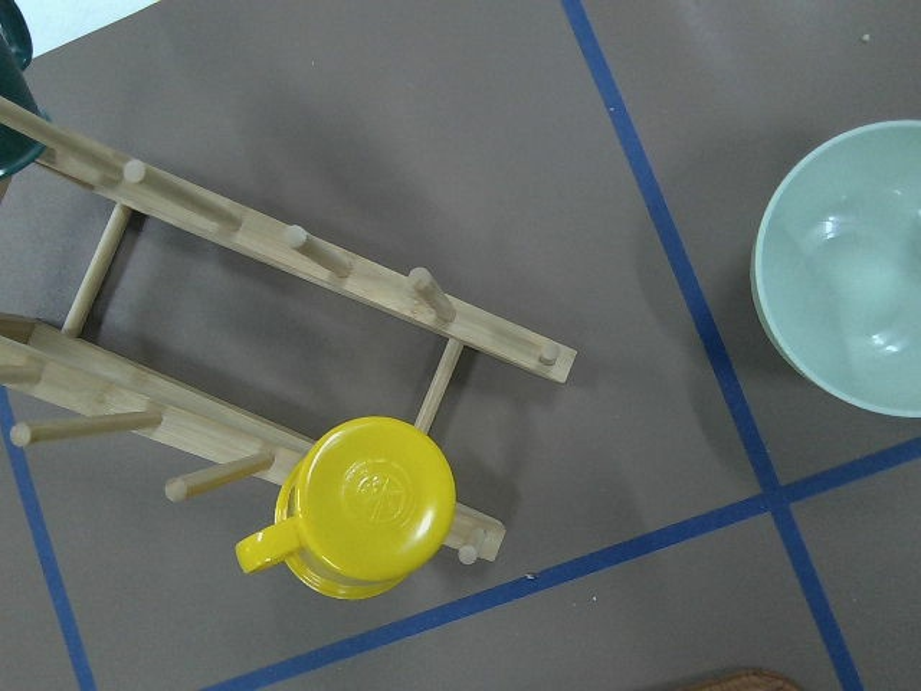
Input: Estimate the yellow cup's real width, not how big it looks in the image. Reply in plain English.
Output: 2.5 inches
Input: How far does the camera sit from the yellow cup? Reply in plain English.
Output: The depth is 10.6 inches.
